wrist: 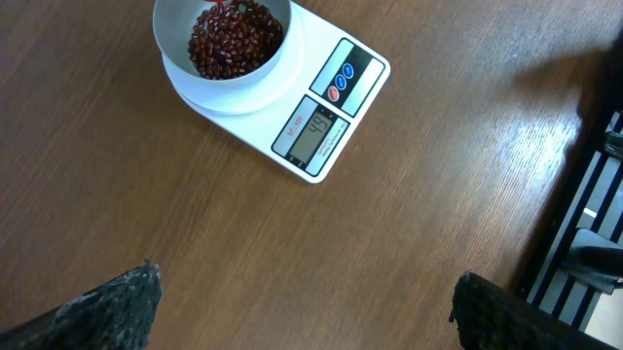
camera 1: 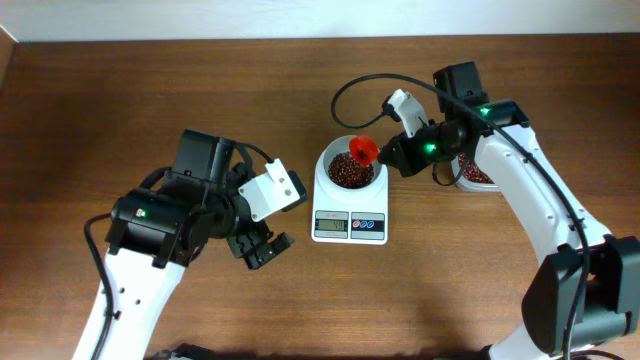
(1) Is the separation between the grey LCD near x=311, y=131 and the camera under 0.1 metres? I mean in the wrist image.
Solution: No.
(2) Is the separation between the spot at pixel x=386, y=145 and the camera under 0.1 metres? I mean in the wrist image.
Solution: No.
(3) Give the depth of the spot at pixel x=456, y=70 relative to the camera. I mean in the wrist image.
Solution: About 0.347 metres.
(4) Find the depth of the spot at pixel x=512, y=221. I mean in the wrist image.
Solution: About 0.328 metres.
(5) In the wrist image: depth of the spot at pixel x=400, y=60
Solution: About 0.350 metres.
